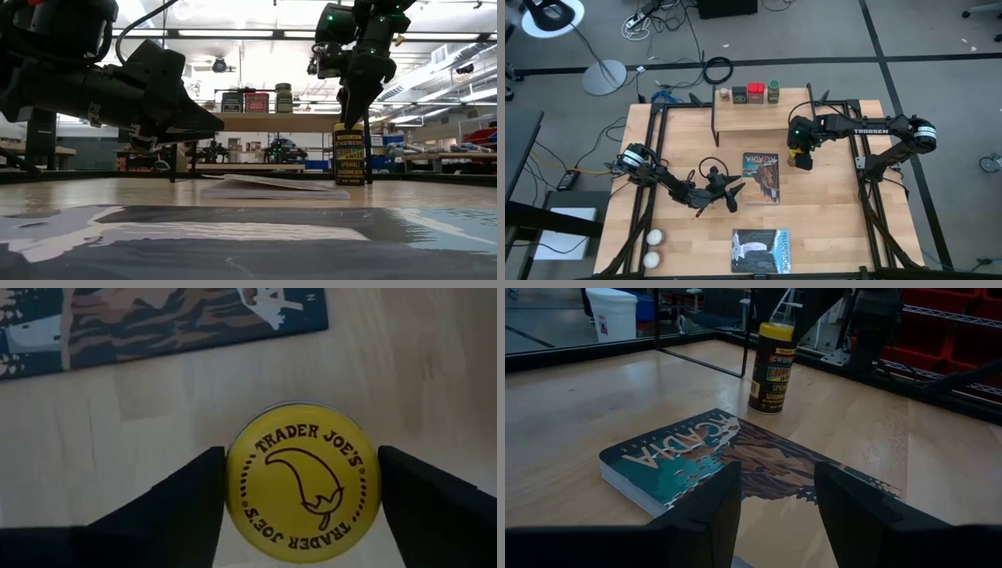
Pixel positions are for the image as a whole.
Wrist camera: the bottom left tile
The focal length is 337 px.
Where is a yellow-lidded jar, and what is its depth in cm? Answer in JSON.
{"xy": [302, 482], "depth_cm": 9.6}
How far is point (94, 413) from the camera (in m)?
0.21
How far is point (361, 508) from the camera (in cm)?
9.6
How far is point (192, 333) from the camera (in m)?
0.20
